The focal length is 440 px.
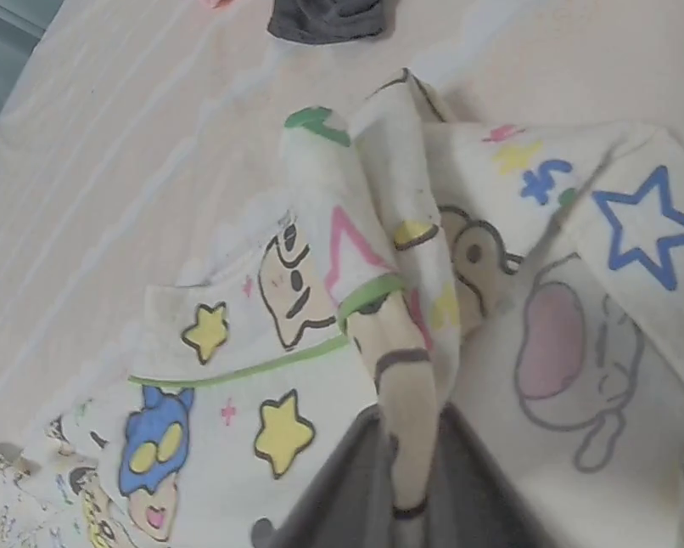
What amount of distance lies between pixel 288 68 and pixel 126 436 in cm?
17.8

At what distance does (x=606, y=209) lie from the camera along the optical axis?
0.291 feet

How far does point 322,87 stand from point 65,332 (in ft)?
0.84

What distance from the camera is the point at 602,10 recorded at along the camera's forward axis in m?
0.10

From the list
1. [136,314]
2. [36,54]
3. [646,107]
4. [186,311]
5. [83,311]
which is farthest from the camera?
[36,54]

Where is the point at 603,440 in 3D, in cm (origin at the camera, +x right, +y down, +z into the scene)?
(5.6, 3.9, 8.7)

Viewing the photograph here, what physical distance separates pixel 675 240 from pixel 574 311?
0.094 feet

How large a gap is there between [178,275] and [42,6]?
1.56 meters

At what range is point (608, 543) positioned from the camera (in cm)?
8.1

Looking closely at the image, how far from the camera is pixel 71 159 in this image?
0.38m

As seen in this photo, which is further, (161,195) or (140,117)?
(140,117)

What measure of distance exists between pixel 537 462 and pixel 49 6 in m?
1.72

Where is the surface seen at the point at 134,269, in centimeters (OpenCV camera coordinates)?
(-11.6, 0.1, 24.0)

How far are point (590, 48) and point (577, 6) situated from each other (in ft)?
0.06

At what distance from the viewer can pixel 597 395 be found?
0.09 metres

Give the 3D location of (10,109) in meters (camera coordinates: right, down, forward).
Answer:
(-0.830, -0.358, 0.903)

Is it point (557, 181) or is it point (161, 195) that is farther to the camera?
point (161, 195)

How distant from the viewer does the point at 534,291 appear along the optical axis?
4.05 inches

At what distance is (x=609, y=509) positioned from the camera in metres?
0.08

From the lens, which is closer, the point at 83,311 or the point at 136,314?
the point at 136,314

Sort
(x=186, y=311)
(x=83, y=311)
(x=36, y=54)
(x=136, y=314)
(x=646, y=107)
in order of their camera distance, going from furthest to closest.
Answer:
(x=36, y=54) > (x=83, y=311) > (x=136, y=314) > (x=186, y=311) > (x=646, y=107)

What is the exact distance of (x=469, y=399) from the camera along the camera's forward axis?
10.9cm

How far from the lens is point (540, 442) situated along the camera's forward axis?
0.10 metres
